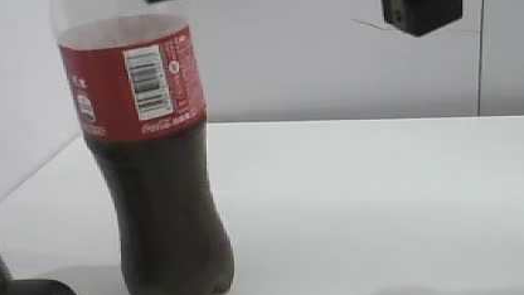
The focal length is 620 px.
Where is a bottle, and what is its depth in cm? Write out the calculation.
Position in the image: (126, 49)
Edge pixels: (84, 132), (202, 98)
Apparent size = sqrt((202 - 84)**2 + (132 - 98)**2) = 123 px
True size ~ 5.8 cm
Distance from the camera = focal length * true size / apparent size = 620 * 5.8 / 123 = 29.2 cm
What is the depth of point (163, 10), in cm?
28.7
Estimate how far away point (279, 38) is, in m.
0.60
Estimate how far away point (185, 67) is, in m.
0.30
